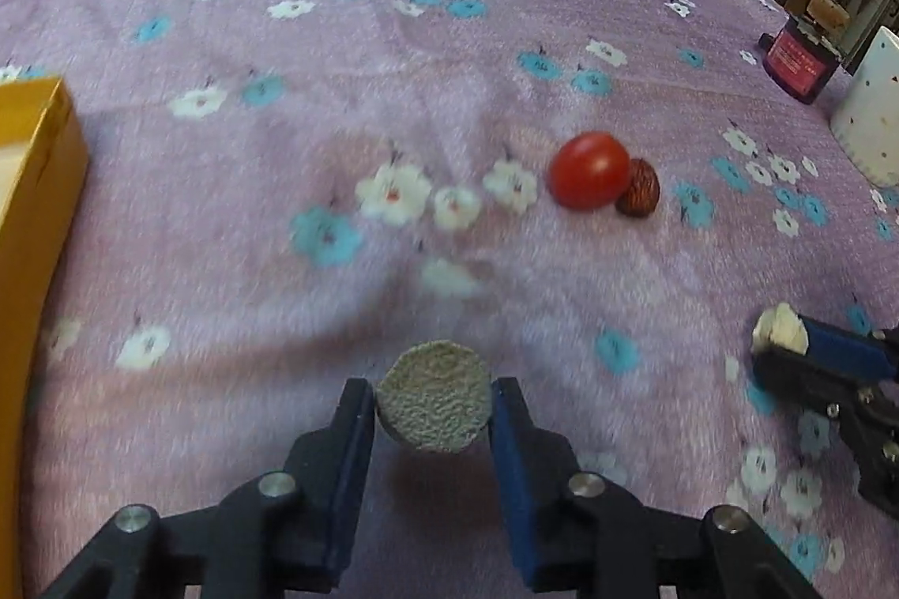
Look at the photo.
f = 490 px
**Measure the width of the rough round slice at (434, 397) from the image. Answer in millimeters.**
Probably around 26 mm.

**What's the depth to the floral cloth? Answer in millimeters.**
Roughly 204 mm.

**Depth of the rough round slice at (434, 397) from the viewer? Answer in millimeters.**
Somewhere near 113 mm.

**I need the actual distance from the floral cloth at (328, 87) to the rough round slice at (434, 397), not the on-screen one. Answer in millimeters.**
That's roughly 151 mm.

